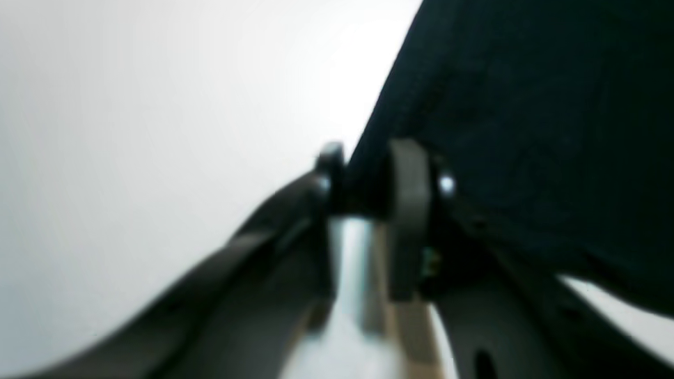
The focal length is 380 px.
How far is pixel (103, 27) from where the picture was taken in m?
0.145 meters
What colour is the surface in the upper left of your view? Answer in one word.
White
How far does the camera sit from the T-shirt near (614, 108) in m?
0.144 meters
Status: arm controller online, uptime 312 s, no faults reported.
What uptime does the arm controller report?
The arm controller reports an uptime of 312 s.
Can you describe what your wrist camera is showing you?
I see a dark piece of fabric lying across the right side of a plain, pale surface. My dark gripper fingers reach in from the bottom and meet at the edge of the fabric. The picture is blurry, especially around the fingers.
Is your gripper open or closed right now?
It looks closed, or nearly so, with its fingertips together at the edge of the fabric.
